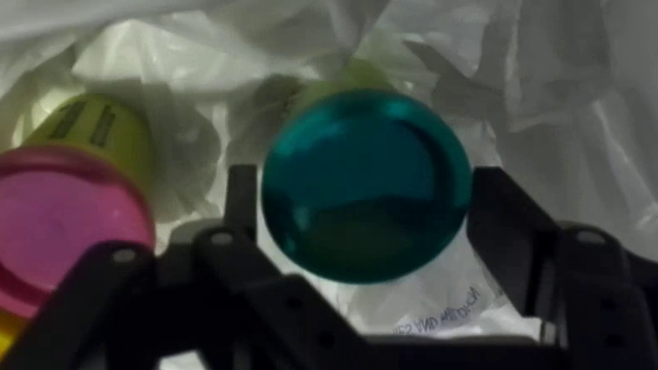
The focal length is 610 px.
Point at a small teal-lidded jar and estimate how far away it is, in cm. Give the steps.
Position in the image: (365, 168)
Edges: (284, 126), (444, 247)
Span in the image = sqrt((444 - 284)**2 + (247 - 126)**2) = 201 px
Real span ~ 5.2 cm
Depth = focal length * real span / span in the image = 610 * 5.2 / 201 = 15.8 cm
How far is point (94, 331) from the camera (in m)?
0.10
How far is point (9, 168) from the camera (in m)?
0.15
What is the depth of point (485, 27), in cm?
15.9
